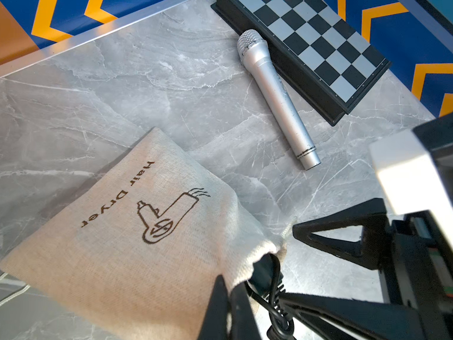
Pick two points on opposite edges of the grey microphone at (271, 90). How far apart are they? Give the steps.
Physical size ≈ 23.0 cm
Endpoints: (244, 31), (308, 169)
Apparent size = √((308 - 244)² + (169 - 31)²) = 152 px
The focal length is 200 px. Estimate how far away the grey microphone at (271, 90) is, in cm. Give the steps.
Depth = focal length × physical size / apparent size = 200 × 23.0 / 152 = 30.3 cm
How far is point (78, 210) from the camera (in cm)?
20.6
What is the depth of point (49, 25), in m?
0.310
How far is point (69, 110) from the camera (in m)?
0.285
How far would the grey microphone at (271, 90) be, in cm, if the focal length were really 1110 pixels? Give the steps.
Depth = focal length × physical size / apparent size = 1110 × 23.0 / 152 = 168.0 cm
